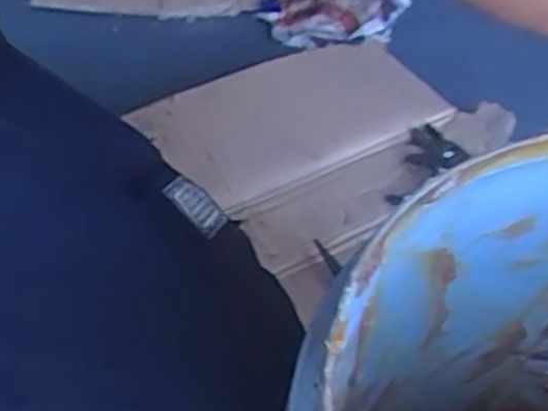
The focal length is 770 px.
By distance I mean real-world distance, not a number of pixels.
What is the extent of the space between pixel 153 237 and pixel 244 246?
0.09 meters

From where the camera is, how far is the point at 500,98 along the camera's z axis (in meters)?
0.92

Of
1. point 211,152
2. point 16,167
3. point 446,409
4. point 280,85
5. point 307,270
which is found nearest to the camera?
point 16,167

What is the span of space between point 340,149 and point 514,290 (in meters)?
0.45

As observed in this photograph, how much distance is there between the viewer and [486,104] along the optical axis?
0.93 m

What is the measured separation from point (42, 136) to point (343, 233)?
17.70 inches

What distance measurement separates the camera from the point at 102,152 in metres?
0.44

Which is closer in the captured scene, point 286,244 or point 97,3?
point 286,244

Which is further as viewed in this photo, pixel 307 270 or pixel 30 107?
pixel 307 270

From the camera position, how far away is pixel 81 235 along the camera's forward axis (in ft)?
1.40

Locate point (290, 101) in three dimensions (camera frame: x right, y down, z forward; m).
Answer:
(0.019, -0.124, 0.930)

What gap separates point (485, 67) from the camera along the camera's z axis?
956 millimetres

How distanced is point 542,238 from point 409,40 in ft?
2.23

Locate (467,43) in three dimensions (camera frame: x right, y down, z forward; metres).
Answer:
(0.240, -0.201, 0.993)

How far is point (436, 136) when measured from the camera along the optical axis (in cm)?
89.9

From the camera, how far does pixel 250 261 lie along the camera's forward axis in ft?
1.65

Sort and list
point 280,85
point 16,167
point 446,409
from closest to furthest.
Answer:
point 16,167, point 446,409, point 280,85

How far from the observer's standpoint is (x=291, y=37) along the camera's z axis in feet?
3.37

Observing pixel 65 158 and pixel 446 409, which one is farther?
pixel 446 409

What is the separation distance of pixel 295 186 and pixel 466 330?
375 millimetres

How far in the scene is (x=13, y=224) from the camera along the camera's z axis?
42.1cm

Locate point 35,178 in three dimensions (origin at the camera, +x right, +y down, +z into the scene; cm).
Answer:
(-13.4, -1.5, 42.4)

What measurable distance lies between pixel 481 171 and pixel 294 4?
2.446 feet
